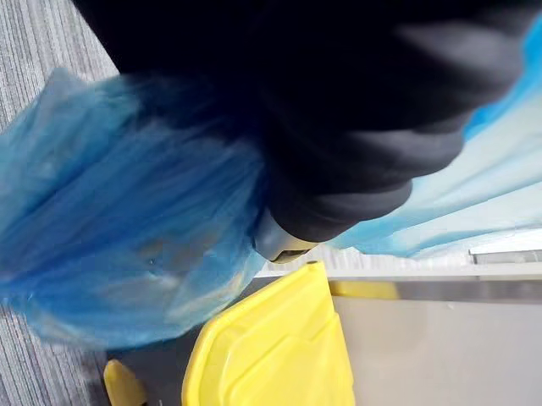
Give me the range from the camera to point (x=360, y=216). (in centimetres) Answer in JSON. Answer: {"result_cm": 7.5}
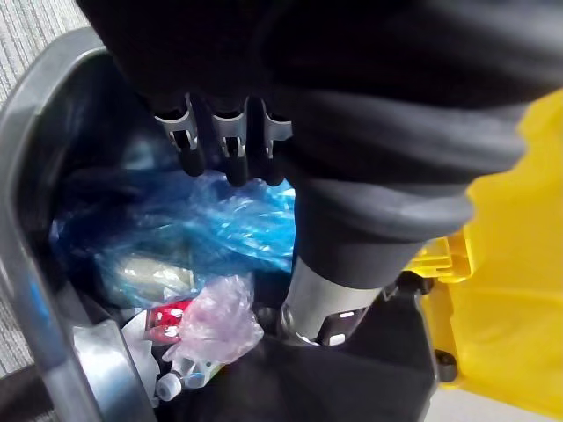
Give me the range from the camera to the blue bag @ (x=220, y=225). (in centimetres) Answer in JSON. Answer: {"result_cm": 26.8}
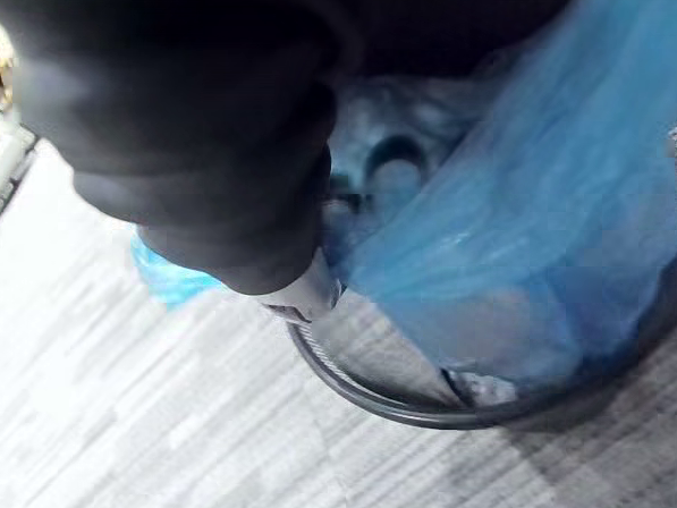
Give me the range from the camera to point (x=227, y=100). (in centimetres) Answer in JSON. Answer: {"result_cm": 7.8}
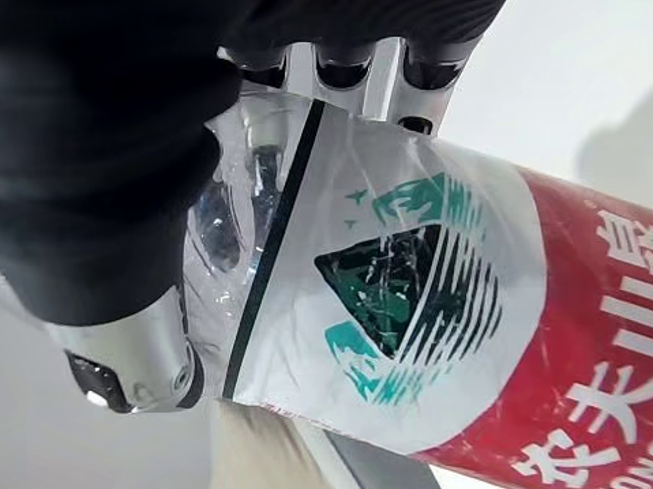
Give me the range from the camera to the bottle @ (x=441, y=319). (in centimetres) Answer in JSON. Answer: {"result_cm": 8.8}
